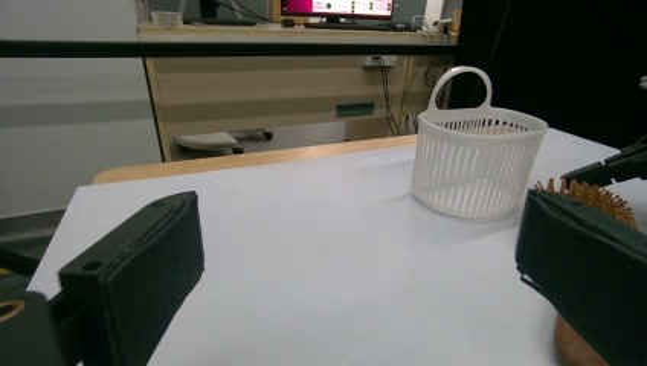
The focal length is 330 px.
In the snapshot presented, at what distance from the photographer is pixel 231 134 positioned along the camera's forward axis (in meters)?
2.155

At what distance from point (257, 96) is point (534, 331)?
4.507 feet

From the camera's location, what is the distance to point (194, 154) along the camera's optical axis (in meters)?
1.941

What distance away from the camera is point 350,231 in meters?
0.320

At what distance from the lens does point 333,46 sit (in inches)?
45.28

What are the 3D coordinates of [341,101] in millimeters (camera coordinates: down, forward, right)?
(-396, 1608, 82)

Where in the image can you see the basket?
(478, 160)

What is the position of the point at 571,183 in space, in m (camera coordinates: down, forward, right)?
(0.001, 0.358, 0.270)

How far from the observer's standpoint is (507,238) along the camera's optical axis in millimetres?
317

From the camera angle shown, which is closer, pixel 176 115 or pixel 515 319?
pixel 515 319

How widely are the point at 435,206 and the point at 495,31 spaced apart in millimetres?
1201

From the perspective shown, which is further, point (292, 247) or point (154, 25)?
point (154, 25)

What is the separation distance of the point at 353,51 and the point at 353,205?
965mm

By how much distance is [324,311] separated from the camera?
23.1 cm

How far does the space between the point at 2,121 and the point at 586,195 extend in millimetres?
1531

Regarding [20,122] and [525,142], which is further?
[20,122]

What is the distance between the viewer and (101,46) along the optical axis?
868 mm

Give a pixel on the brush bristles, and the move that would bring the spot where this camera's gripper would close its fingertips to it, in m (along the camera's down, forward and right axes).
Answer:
(592, 195), offset (0.006, 0.227, 0.269)

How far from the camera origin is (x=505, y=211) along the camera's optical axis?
13.77 inches
